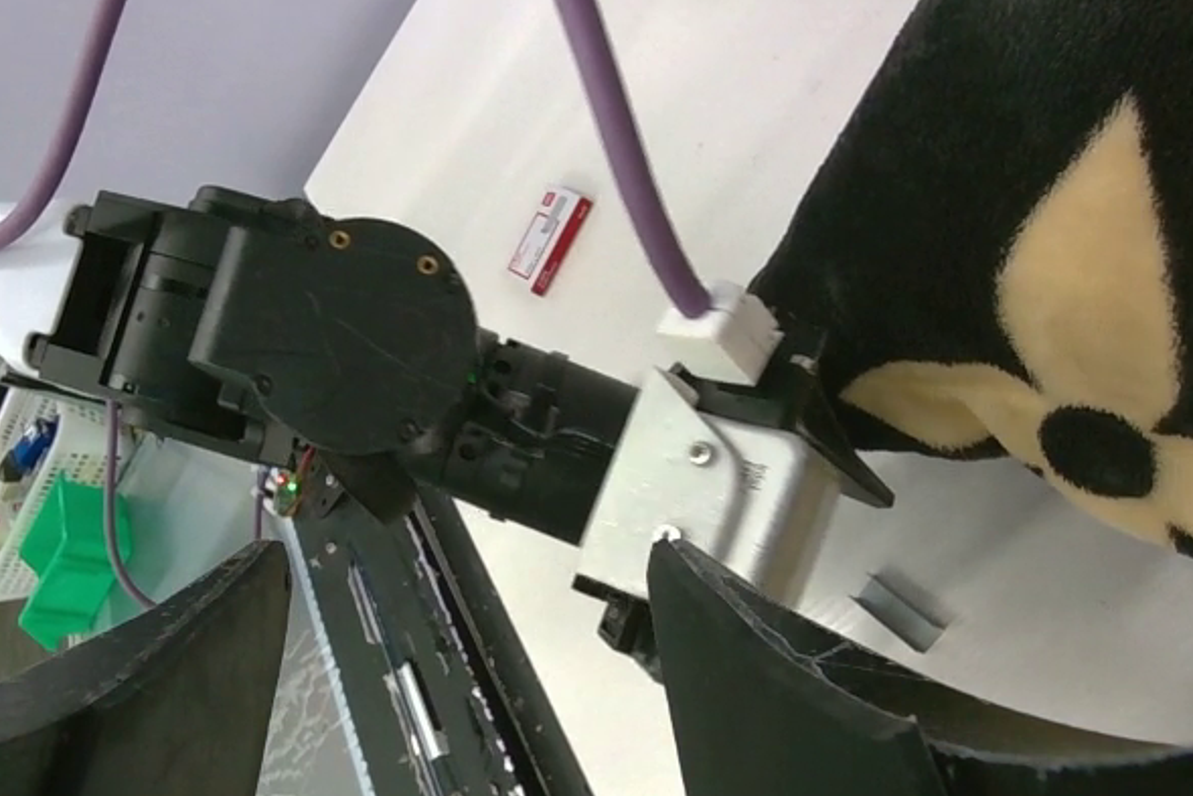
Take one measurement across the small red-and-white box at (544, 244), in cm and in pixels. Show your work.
Real size ≈ 6.4 cm
Edges: (525, 280), (573, 190)
Size in pixels = √((573 − 525)² + (280 − 190)²) = 102 px
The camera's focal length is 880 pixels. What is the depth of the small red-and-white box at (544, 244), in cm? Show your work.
Depth = focal length × real size ÷ size in pixels = 880 × 6.4 ÷ 102 = 55.2 cm
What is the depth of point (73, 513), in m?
0.984
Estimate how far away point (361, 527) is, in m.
0.654
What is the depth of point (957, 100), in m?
0.204
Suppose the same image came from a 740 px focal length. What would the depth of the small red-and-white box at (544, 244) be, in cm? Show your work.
Depth = focal length × real size ÷ size in pixels = 740 × 6.4 ÷ 102 = 46.4 cm
